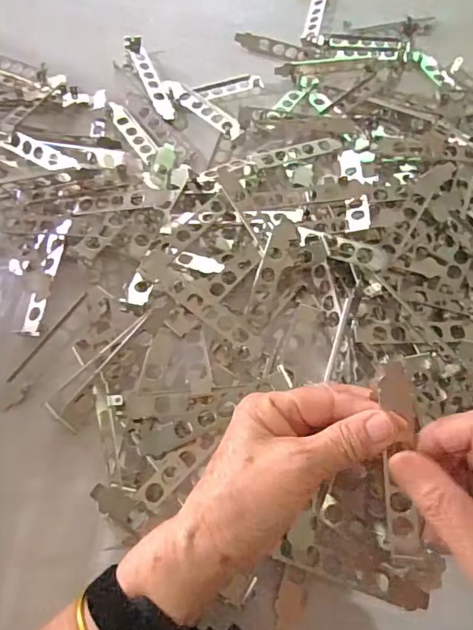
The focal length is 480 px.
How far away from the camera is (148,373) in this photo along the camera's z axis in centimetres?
37.2

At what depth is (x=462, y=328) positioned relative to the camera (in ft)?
1.304

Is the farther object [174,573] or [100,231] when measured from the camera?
[100,231]

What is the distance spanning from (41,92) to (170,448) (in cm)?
40.4

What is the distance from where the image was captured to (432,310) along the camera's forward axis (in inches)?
15.98

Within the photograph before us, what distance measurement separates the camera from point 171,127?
0.509 m

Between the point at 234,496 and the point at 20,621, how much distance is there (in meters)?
0.184

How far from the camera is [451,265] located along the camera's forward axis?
0.431 metres

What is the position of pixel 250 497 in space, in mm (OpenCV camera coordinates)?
(7, 96, 253)

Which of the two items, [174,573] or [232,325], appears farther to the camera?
[232,325]

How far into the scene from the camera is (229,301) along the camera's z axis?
15.52 inches

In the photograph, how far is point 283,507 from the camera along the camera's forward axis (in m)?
0.254

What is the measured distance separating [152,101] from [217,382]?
12.68 inches

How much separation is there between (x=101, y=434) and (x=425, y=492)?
22.4 centimetres

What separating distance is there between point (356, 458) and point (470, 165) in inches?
13.10

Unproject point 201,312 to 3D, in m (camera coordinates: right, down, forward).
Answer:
(-0.028, -0.002, 0.385)

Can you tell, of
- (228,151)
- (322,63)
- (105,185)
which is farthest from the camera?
(322,63)

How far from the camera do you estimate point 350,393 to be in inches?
11.46

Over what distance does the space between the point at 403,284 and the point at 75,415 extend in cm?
28.4

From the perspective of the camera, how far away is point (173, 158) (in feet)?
1.573

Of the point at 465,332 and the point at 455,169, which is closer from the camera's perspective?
the point at 465,332

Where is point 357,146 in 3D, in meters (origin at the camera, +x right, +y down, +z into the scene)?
(0.123, -0.170, 0.488)

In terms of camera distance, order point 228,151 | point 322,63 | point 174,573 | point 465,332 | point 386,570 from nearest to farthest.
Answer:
point 174,573 → point 386,570 → point 465,332 → point 228,151 → point 322,63
